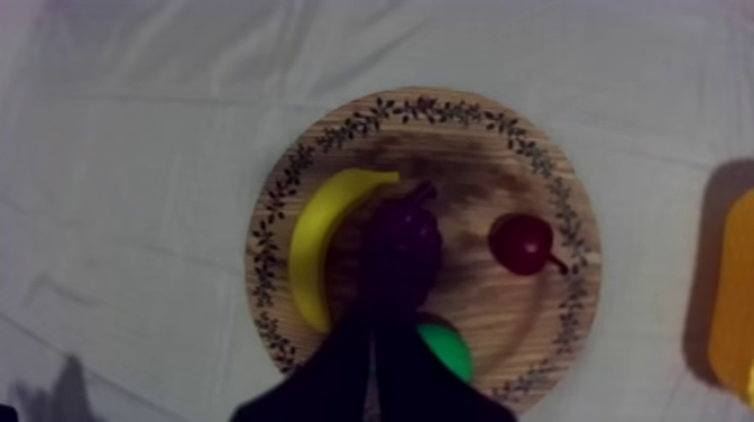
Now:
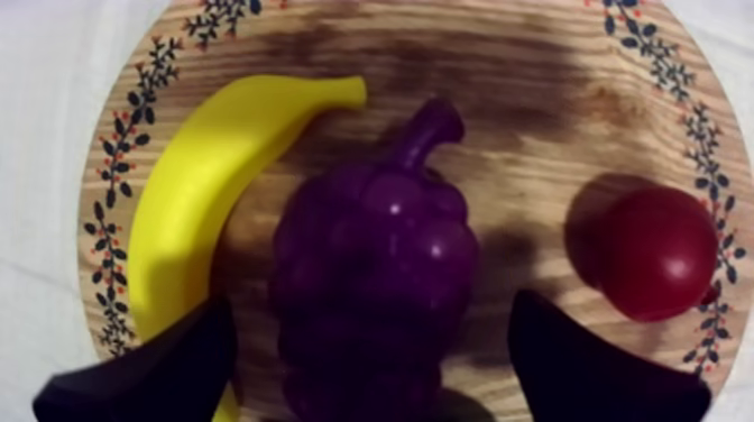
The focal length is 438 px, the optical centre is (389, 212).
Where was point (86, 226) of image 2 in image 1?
[254, 232]
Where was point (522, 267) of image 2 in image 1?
[466, 255]
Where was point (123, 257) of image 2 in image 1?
[275, 248]
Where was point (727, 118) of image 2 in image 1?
[575, 182]
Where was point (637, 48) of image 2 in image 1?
[523, 154]
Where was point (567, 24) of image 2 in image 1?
[489, 145]
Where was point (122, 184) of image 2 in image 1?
[279, 213]
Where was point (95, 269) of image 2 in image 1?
[256, 255]
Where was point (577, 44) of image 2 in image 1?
[494, 154]
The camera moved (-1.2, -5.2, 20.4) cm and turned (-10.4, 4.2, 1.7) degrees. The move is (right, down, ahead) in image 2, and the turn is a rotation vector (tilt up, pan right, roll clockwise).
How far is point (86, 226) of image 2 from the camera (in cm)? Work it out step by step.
Match in image 1: (254, 232)
Lens distortion: too large to triangulate
Depth: about 16.4 cm
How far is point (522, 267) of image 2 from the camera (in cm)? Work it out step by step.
Match in image 1: (466, 255)
Lens distortion: small
Corrected for the turn = (466, 255) rotated by (10.4, -4.2, -1.7) degrees = (433, 173)
Disparity in y = 173 - 267 = -94 px
Pixels from centre = 173 - 212 = -39 px
Depth = (focal length * move down - pixels from centre * move ahead) / disparity = (438 * (-5.2) - (-39) * 20.4) / (-94) = (-2277.6 - (-795.6)) / (-94) = -1482 / (-94) = 15.8 cm
